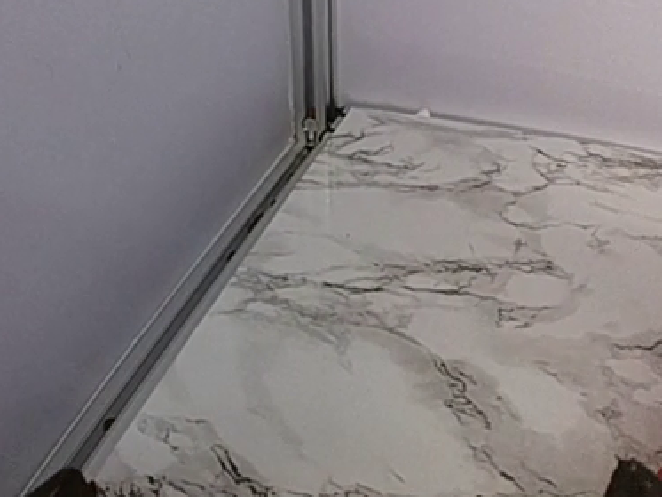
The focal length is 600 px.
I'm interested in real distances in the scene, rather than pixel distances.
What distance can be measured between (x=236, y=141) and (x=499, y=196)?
7.38 inches

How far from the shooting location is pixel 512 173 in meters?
0.392

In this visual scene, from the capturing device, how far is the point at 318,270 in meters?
0.318

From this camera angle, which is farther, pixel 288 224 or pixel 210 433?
pixel 288 224

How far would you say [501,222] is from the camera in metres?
0.348

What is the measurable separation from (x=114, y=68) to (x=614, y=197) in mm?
315

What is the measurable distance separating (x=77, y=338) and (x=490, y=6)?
1.232 ft

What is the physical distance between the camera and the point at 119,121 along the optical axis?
291 mm

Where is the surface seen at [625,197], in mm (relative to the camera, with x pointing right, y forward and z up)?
(196, 366, 31)

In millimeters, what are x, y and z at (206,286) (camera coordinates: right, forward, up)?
(-79, 378, -25)

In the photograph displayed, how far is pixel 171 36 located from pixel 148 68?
0.028 m

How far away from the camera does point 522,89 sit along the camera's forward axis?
462mm

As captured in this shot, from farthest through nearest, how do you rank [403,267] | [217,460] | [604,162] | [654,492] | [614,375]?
[604,162], [403,267], [614,375], [217,460], [654,492]

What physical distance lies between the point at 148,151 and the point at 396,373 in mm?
179

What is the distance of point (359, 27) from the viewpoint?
0.478 metres

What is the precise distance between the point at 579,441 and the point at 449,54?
33.9 centimetres

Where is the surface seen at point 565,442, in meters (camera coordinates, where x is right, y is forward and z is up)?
(0.096, 0.228, -0.082)

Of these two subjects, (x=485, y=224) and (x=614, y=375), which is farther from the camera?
(x=485, y=224)

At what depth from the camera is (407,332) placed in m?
0.282

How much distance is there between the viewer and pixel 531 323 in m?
0.282

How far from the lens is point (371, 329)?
285 millimetres

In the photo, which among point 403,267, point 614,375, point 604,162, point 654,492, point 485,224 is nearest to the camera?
point 654,492

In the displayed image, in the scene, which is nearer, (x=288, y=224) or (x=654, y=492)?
(x=654, y=492)
